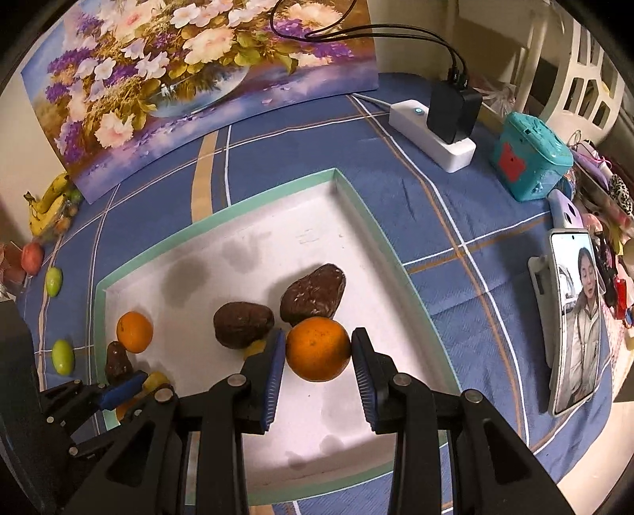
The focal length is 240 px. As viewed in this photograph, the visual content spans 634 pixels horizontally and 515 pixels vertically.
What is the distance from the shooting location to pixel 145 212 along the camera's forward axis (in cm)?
25.3

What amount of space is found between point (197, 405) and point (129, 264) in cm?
20.4

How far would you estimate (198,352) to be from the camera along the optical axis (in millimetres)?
177

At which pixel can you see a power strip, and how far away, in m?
[431,134], 0.214 m

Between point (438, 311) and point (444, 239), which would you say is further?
point (444, 239)

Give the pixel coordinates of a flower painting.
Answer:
(178, 79)

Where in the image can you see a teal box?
(529,158)

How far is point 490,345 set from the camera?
5.88 inches

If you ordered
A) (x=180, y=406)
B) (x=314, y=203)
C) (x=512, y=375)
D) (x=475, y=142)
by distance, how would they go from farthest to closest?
(x=475, y=142), (x=314, y=203), (x=512, y=375), (x=180, y=406)

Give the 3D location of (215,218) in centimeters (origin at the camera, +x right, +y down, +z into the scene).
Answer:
(-8.9, -4.8, 19.8)

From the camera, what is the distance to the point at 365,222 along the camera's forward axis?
187 millimetres

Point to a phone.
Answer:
[574, 321]

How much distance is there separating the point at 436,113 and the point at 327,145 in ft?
0.428

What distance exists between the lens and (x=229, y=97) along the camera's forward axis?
0.894 feet

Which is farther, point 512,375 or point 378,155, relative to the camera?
point 378,155

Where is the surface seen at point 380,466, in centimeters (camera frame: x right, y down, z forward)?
(4.2, 12.5, 11.4)

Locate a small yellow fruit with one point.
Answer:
[255,348]

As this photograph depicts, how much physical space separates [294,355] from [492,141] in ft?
1.214

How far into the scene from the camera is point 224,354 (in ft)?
0.570

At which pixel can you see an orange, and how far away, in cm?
(317, 350), 10.9 cm

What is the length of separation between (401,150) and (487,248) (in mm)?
145

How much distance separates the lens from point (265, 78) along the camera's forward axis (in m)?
0.264

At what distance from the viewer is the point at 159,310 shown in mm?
196
